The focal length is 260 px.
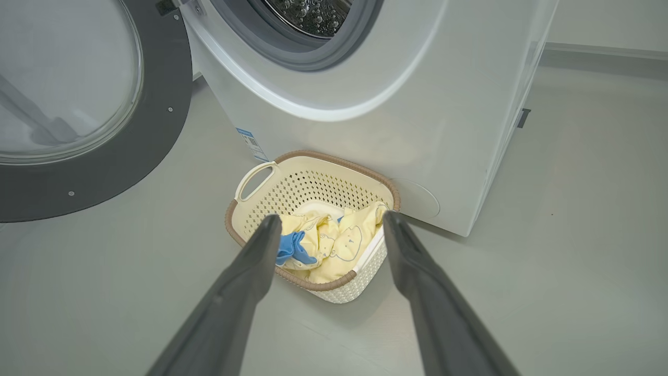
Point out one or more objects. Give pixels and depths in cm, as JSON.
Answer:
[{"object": "grey seal", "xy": [307, 55], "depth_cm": 38.0}]

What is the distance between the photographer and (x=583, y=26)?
62.5 centimetres

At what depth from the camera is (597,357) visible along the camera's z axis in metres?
0.331

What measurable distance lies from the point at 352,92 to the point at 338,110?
49 mm

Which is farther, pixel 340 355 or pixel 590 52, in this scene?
pixel 590 52

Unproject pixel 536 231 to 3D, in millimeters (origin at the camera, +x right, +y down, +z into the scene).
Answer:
(368, 82, 463)

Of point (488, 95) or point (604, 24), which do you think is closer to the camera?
point (488, 95)

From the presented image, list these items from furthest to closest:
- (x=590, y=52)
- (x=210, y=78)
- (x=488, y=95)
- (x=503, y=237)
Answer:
(x=590, y=52), (x=210, y=78), (x=503, y=237), (x=488, y=95)

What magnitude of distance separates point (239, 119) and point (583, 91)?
885 millimetres

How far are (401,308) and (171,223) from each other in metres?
0.627

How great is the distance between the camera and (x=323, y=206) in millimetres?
600

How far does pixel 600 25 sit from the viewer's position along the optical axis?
605 millimetres

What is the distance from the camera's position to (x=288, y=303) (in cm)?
48.7

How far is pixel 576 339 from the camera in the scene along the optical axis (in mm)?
350

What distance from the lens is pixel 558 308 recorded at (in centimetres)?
38.0

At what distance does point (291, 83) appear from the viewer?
447 mm

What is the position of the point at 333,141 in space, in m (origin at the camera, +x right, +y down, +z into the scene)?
(0.003, -0.080, 0.472)

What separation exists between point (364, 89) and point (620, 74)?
0.817 metres
